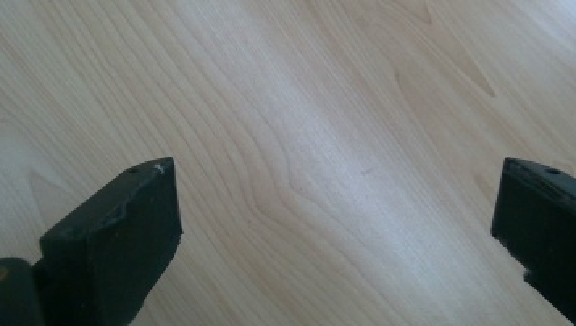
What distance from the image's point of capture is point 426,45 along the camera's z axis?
0.253 metres

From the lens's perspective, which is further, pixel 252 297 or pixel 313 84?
pixel 313 84

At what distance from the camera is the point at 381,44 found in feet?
0.821

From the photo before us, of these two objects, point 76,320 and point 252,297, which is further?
point 252,297

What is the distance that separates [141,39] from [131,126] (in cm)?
6.2

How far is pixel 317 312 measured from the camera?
0.216 m

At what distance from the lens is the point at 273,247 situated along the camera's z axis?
0.220 m

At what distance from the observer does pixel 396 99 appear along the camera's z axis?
9.57 inches

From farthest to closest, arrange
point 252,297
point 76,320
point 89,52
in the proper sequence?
point 89,52, point 252,297, point 76,320

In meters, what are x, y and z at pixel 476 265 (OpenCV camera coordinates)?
(0.125, 0.067, 0.226)

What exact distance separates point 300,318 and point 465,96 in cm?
19.1

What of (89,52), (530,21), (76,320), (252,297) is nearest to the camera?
(76,320)

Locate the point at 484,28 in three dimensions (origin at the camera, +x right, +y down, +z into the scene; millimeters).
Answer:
(152, -104, 259)

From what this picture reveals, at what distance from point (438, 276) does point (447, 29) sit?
0.588 feet

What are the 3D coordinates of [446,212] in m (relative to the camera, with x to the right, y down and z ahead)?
(0.106, 0.033, 0.231)

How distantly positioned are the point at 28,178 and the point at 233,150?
0.124 m

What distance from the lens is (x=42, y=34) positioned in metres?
0.236

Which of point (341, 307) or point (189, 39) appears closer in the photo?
point (341, 307)

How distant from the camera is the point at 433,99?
0.804ft

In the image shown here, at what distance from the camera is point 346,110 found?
9.41 inches

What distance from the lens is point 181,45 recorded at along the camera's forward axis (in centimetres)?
24.0

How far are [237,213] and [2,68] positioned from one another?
0.178 meters

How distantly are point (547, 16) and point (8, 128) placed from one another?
0.395 metres
